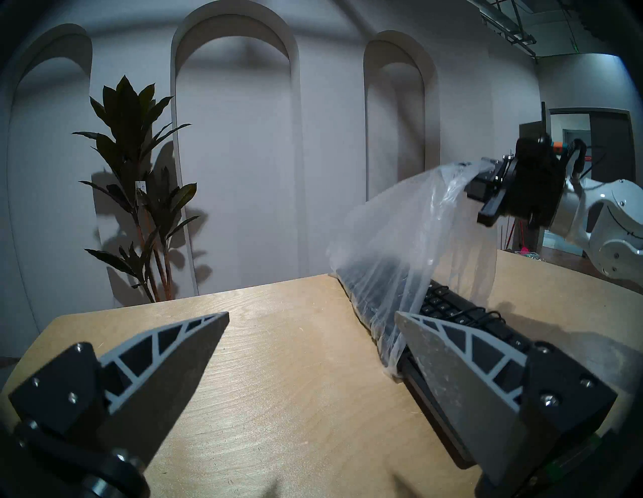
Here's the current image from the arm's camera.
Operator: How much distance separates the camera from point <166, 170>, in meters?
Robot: It's roughly 1.290 meters from the lens.
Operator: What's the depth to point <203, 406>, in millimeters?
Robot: Its depth is about 234 millimeters.
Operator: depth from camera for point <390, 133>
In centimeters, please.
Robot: It's 206.1 centimeters away.
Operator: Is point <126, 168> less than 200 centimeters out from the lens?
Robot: Yep.
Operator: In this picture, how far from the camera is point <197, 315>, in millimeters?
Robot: Around 419 millimeters.
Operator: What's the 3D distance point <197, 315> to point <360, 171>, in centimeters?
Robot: Close to 165.5 centimeters.
